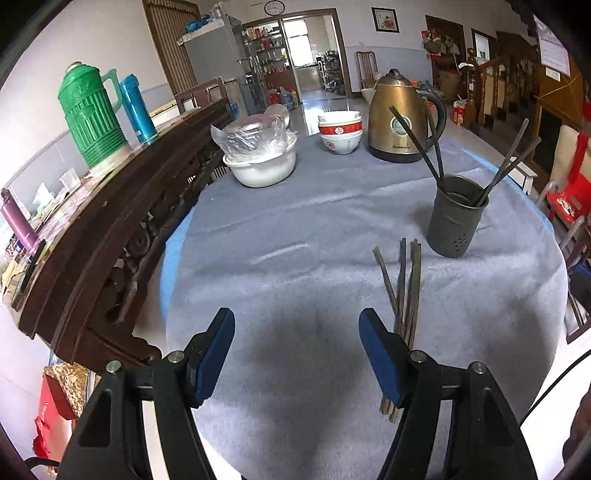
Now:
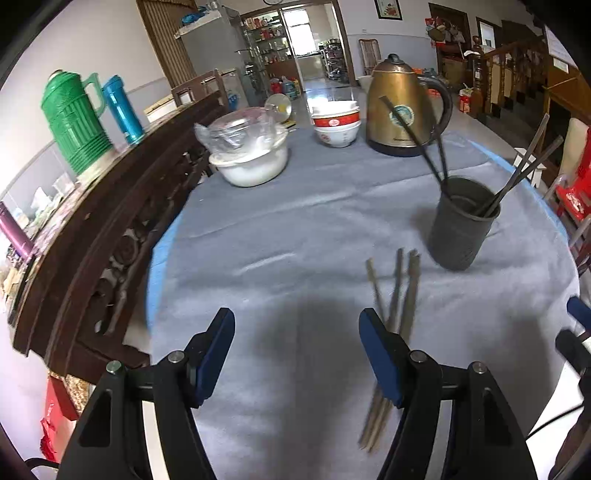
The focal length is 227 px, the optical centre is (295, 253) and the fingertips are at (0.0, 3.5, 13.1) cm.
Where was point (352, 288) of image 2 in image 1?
[362, 272]
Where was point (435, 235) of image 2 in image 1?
[433, 226]
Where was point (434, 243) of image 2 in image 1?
[432, 234]
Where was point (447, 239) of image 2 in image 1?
[443, 228]
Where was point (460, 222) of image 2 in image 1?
[454, 211]
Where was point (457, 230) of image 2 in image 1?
[452, 219]
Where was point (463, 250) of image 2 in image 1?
[458, 237]
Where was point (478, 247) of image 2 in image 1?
[472, 235]
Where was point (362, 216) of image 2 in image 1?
[368, 213]
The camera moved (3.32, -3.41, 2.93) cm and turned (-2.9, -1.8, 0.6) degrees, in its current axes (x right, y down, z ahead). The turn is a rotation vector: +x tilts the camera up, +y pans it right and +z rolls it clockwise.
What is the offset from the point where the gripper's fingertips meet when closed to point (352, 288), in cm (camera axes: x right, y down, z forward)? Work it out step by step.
Match in image 1: (362, 272)
Lens distortion: small
With the camera's turn undone = (362, 272) rotated by (2.9, 1.8, -0.6) degrees = (370, 260)
Parallax in y = 260 − 288 = -28 px
Pixels from centre = 260 − 253 = 7 px
Depth = (focal length × move down − pixels from centre × move ahead) ÷ parallax = (227 × (-3.41) − 7 × 2.93) ÷ (-28) = (-774.07 − 20.51) ÷ (-28) = -794.58 ÷ (-28) = 28.4 cm
Right of the camera ≈ 7.3 cm
Down from the camera ≈ 4.5 cm
Offset = (right, down, depth) − fingertips = (7.3, 4.5, 28.4) − (0.0, 3.5, 13.1) = (7.3, 1.0, 15.3) cm
Is that point where the fingertips would close? no
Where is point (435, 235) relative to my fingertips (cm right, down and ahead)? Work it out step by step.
Match in image 1: (433, 226)
Lens distortion: too large to triangulate
Depth by eye ≈ 25.3 cm
Right of the camera ≈ 18.2 cm
Down from the camera ≈ -2.4 cm
Offset = (right, down, depth) − fingertips = (18.2, -2.4, 25.3) − (0.0, 3.5, 13.1) = (18.2, -5.9, 12.2) cm
Is that point where the fingertips would close? no
